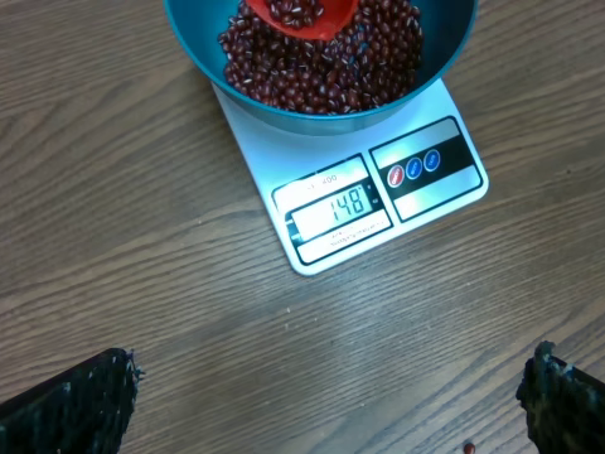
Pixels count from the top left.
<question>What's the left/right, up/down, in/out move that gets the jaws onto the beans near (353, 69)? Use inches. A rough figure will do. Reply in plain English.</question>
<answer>0 inches right, 2 inches up and 8 inches forward in the hand's frame.</answer>
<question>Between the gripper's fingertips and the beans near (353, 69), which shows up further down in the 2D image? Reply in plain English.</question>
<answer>The gripper's fingertips are further down in the 2D image.</answer>
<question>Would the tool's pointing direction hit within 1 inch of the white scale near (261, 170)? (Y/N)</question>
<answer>N.</answer>
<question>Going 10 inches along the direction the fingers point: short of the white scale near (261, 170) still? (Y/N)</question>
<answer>N.</answer>
